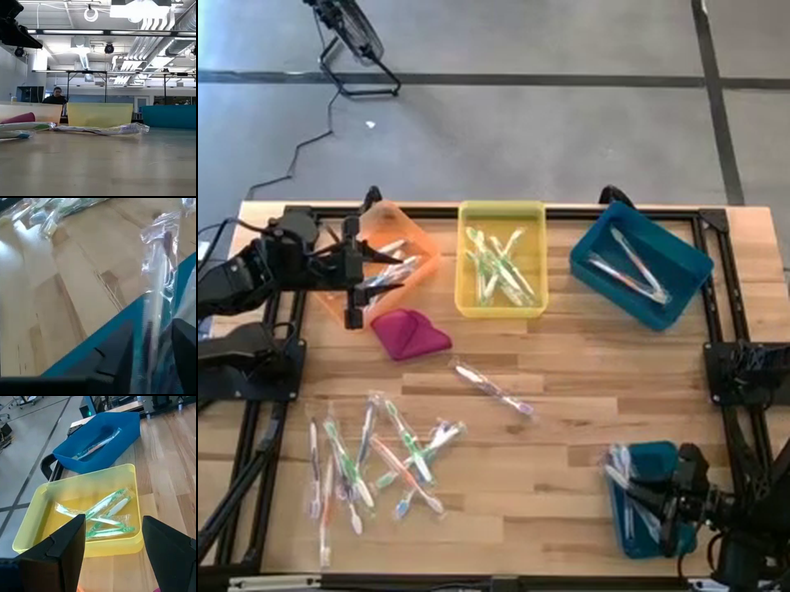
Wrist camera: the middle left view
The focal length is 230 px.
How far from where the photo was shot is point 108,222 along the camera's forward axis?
347 mm

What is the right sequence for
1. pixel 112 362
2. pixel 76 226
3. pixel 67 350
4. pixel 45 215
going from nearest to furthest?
1. pixel 112 362
2. pixel 67 350
3. pixel 76 226
4. pixel 45 215

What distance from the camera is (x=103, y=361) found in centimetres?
6.6

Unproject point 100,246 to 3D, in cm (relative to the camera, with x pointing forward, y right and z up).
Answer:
(31.3, 0.4, 6.9)

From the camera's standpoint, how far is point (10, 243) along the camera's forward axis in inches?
18.07

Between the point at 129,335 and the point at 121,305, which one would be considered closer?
the point at 129,335

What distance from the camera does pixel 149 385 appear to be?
0.325ft

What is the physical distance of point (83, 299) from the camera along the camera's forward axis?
10.16 inches

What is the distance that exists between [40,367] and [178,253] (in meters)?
0.18

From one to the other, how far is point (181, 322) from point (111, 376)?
51mm

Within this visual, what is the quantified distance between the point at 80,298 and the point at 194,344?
0.642 ft

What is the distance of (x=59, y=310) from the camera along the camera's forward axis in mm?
264

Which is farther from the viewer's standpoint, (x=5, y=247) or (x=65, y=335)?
(x=5, y=247)

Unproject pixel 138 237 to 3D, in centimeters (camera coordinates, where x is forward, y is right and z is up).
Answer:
(28.6, 5.3, 7.7)

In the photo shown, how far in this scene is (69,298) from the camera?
0.27m

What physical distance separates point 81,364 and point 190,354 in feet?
0.12

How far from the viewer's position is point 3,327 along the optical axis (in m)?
0.29

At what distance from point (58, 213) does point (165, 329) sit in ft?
1.22

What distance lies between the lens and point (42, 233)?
42.0 cm

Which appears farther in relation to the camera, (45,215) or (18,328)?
(45,215)

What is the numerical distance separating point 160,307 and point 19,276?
29.2 centimetres

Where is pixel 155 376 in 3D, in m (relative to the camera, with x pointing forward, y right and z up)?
(0.102, 0.027, -0.037)

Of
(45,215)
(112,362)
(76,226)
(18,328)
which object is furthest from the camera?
(45,215)
